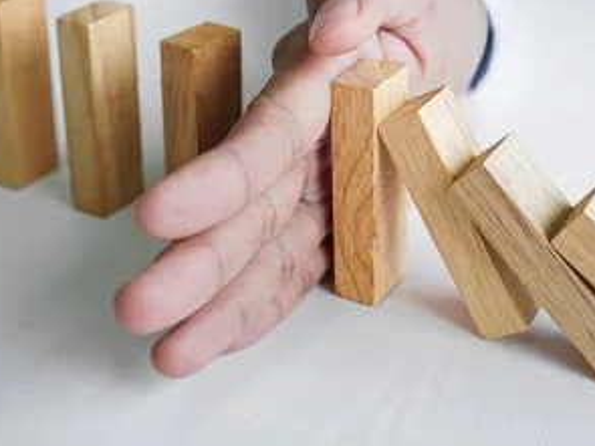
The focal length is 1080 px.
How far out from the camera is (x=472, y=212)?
438mm

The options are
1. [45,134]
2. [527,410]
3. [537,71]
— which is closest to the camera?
[527,410]

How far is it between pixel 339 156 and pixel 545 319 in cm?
12

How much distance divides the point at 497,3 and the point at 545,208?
1.08ft

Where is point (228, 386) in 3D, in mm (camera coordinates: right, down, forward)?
(-27, 64, 431)

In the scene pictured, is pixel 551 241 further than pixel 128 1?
No

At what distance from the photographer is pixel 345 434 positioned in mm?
404

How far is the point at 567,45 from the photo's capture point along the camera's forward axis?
0.77 metres

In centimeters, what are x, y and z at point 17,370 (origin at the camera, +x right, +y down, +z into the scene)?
(-11, 6, 44)

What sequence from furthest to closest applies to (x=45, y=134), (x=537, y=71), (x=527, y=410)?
(x=537, y=71), (x=45, y=134), (x=527, y=410)

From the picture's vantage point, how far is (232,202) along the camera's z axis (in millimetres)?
411

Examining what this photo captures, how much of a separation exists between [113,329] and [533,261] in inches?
7.0

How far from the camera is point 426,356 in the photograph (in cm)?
45

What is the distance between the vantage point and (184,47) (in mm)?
501

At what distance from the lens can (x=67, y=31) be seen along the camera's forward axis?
0.53m

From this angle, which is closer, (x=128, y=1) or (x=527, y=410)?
(x=527, y=410)

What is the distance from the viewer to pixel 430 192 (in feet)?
1.49

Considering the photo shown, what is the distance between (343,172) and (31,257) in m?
0.16

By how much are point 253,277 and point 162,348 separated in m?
0.06

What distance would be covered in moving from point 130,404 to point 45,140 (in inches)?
8.8

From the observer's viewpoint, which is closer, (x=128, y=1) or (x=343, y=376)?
(x=343, y=376)

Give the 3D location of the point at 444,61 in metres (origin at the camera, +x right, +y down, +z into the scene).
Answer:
(0.08, -0.09, 0.61)

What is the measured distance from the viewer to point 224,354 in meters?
0.45
